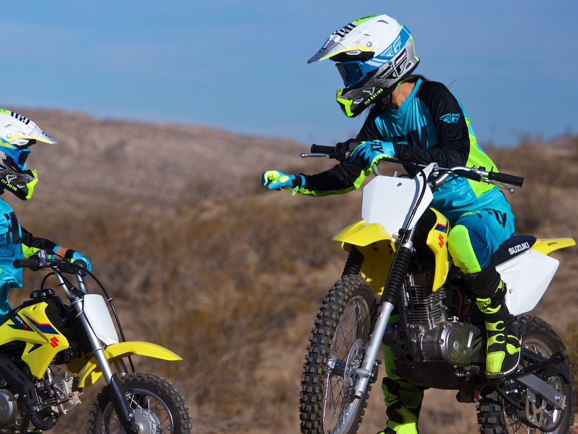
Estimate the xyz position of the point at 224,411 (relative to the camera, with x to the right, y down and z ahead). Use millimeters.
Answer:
(-870, 2617, 22638)

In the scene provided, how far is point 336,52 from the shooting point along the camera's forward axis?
9.43m

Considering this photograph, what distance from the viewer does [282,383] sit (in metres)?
25.5

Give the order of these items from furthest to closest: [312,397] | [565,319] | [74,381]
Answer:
[565,319]
[74,381]
[312,397]

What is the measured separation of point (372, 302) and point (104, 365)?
1594mm

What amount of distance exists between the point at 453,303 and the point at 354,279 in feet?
3.79

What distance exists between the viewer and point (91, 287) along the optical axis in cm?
3206

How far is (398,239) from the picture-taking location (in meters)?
8.95

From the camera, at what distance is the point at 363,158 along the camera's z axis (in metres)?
8.93

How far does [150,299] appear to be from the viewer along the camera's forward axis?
31.8 m

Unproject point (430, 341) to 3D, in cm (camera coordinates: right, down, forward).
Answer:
(78, 69, 931)

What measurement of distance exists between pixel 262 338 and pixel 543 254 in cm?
1751

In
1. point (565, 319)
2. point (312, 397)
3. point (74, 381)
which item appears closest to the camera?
point (312, 397)

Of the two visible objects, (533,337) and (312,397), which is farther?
(533,337)

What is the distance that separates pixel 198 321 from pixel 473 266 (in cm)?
1721

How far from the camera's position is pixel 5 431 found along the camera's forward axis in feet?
32.8

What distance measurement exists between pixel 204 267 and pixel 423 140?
23774mm

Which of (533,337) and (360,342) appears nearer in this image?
(360,342)

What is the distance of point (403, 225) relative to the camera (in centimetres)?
890

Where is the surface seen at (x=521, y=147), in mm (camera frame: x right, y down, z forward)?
(6586, -1971, 48226)

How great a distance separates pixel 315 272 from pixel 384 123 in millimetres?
25365

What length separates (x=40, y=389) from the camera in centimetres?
1004
